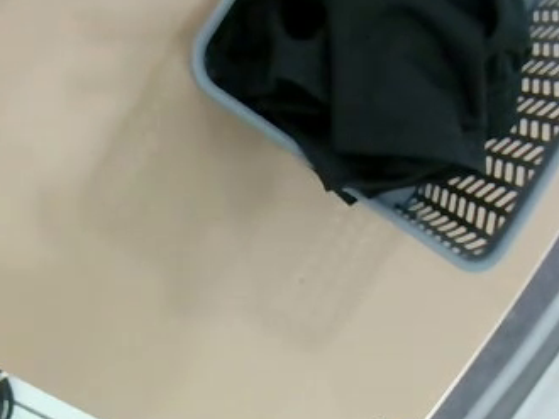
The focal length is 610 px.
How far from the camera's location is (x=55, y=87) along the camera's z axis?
40.1 cm

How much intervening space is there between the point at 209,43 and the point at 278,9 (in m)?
0.04

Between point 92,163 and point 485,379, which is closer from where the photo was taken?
point 92,163

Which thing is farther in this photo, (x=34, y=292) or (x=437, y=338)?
(x=437, y=338)

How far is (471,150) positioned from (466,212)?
0.13 metres

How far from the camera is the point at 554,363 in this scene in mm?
1581

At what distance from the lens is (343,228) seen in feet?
1.56

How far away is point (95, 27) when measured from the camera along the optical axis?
400 millimetres

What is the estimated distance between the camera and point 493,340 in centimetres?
163.5

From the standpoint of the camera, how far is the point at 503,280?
523mm

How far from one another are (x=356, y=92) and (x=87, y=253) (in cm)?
23.9

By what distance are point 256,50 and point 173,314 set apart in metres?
0.23

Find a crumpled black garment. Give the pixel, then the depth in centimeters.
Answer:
(393, 24), 28.4 centimeters

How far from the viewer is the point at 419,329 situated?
0.51 metres

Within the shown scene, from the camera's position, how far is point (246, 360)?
480mm

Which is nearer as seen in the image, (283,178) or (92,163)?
(92,163)

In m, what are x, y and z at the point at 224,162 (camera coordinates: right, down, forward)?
(-0.039, -0.034, 0.442)

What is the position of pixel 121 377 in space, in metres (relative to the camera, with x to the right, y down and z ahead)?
(-0.123, 0.129, 0.456)
